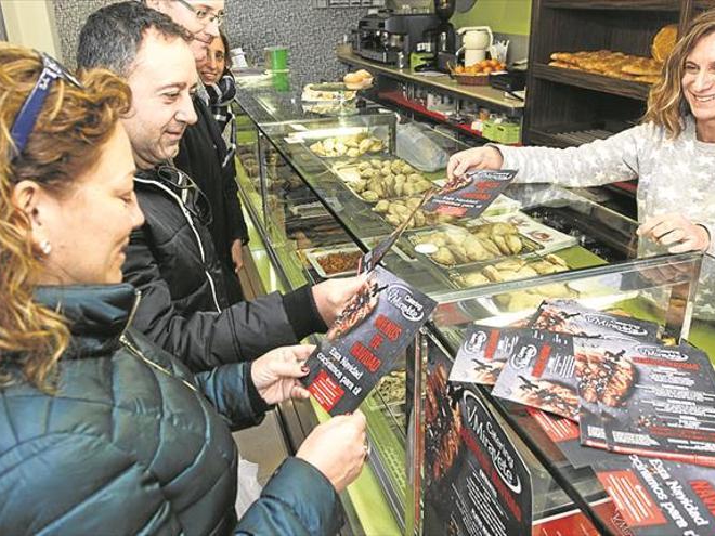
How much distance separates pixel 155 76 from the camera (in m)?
1.44

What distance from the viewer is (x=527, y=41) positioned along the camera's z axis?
15.9ft

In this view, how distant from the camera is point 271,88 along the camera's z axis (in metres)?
3.92

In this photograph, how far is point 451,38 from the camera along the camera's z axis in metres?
5.38

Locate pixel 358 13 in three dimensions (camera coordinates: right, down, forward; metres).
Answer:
(0.01, -2.60, 6.43)

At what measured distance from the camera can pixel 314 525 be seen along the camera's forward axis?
36.8 inches

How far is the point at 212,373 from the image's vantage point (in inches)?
55.7

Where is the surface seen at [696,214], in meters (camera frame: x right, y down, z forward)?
(1.01, -0.16, 1.86)

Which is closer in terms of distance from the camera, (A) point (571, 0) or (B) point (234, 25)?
(A) point (571, 0)

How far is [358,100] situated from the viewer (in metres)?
3.27

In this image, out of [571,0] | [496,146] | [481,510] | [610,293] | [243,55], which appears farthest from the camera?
[243,55]

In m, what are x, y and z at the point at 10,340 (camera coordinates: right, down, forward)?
(-0.39, 0.08, 0.72)

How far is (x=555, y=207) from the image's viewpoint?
71.6 inches

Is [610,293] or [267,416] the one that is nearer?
[610,293]

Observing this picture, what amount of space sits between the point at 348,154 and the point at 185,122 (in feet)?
3.13

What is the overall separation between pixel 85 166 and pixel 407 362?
2.20 feet

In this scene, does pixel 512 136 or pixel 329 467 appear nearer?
pixel 329 467

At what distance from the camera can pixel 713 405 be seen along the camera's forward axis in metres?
0.85

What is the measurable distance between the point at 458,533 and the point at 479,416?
29 cm

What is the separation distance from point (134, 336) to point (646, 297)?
3.20 feet

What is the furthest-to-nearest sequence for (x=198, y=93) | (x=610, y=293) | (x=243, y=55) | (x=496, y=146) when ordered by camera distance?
1. (x=243, y=55)
2. (x=198, y=93)
3. (x=496, y=146)
4. (x=610, y=293)

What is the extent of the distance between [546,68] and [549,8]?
1.21ft

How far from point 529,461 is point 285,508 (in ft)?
1.18
